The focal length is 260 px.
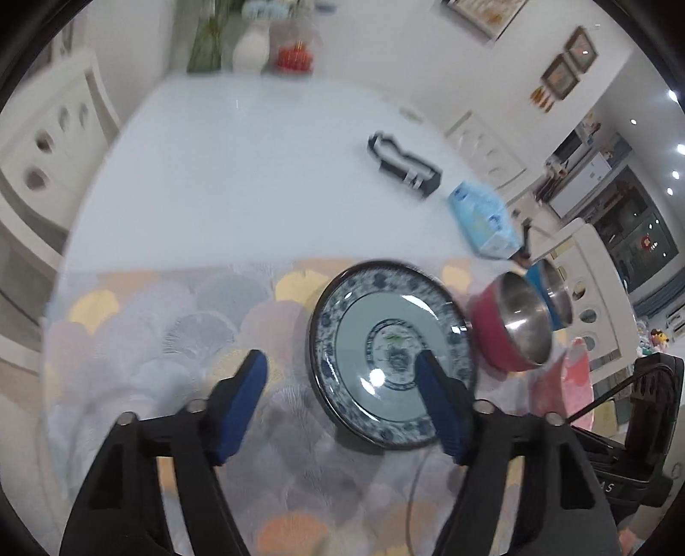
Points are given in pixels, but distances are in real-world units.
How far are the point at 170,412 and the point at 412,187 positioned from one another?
42.7 cm

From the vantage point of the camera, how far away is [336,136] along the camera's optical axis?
1.341 feet

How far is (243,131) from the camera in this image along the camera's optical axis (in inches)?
13.09

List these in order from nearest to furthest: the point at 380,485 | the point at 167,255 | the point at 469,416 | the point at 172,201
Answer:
the point at 469,416
the point at 380,485
the point at 167,255
the point at 172,201

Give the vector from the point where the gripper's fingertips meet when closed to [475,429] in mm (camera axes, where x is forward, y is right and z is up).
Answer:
(-63, 44, -12)

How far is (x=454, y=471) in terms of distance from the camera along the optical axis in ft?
0.607

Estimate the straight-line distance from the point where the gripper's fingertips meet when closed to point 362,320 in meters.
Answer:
0.100

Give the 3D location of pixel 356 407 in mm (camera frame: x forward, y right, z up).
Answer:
(186, 13, -94)

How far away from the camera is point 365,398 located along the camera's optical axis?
0.638 ft

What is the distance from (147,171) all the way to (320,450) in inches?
13.83

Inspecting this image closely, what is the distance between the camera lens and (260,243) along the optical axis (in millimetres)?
244

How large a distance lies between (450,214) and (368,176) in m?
0.155

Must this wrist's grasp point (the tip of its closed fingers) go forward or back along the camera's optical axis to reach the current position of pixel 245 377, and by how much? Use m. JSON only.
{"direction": "back", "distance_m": 0.040}

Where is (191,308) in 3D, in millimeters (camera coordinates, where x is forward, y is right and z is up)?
(180, -115, -18)

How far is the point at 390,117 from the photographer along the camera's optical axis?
0.564 m

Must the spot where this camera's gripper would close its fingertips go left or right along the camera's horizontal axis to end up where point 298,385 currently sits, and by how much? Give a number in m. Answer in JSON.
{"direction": "left", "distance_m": 0.031}

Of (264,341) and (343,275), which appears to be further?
(343,275)

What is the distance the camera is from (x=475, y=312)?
0.268 metres

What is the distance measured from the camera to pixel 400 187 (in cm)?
38.9

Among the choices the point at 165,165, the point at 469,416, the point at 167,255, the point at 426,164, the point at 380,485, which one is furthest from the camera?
the point at 426,164

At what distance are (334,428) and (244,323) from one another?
0.105 meters

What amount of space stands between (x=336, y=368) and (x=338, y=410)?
3.6 centimetres

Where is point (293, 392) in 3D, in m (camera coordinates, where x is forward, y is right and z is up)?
(0.180, -0.034, -0.079)

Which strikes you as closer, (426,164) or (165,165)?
(165,165)

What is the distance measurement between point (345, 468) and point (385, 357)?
10.1 centimetres

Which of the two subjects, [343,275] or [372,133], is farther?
[372,133]

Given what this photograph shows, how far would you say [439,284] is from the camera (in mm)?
264
